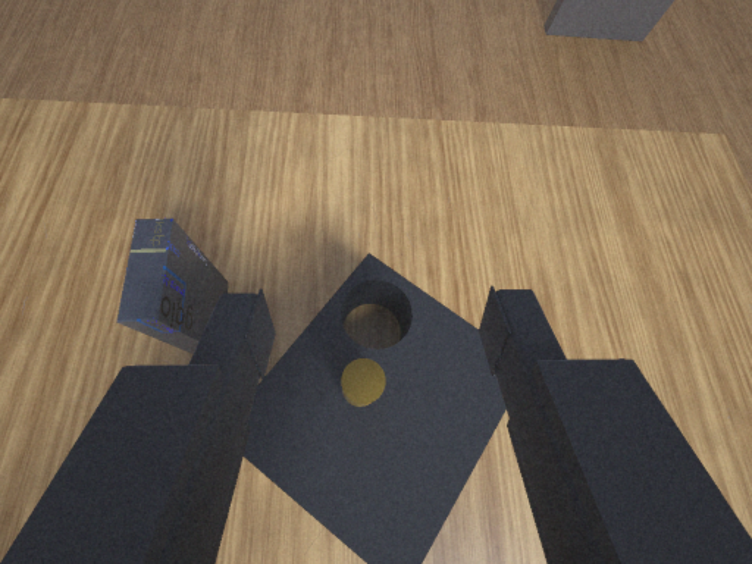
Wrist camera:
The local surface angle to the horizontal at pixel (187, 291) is 90 degrees.
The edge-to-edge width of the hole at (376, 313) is 4.2 centimetres.
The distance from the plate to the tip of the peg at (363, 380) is 3.8 centimetres.
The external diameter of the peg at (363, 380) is 2.0 centimetres.
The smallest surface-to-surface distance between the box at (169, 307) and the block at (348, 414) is 4.3 centimetres.
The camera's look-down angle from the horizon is 69 degrees.
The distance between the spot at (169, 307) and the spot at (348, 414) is 10.3 centimetres.
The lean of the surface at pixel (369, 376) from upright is 90 degrees.
